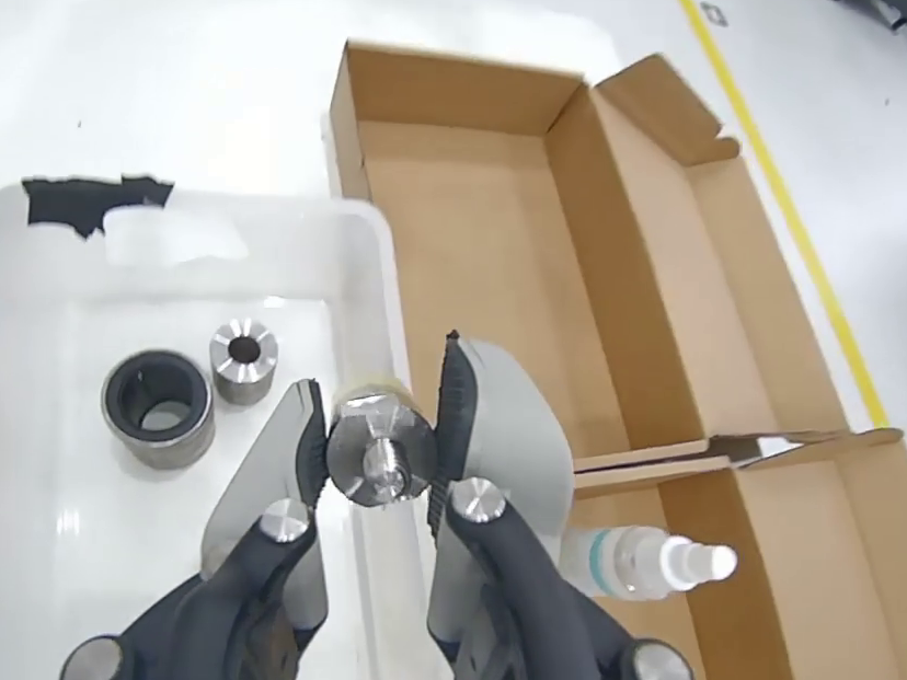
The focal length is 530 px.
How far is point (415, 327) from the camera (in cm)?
38.6
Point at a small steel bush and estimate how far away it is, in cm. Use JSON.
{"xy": [242, 360], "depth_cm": 31.2}
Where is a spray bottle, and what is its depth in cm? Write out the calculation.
Pixel: (649, 561)
Opposite edges: (647, 527), (647, 601)
Apparent size = 601 − 527 = 74 px
Real size ≈ 3.9 cm
Depth = focal length × real size ÷ apparent size = 530 × 3.9 ÷ 74 = 27.9 cm
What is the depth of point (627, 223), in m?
0.406
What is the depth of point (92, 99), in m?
0.375
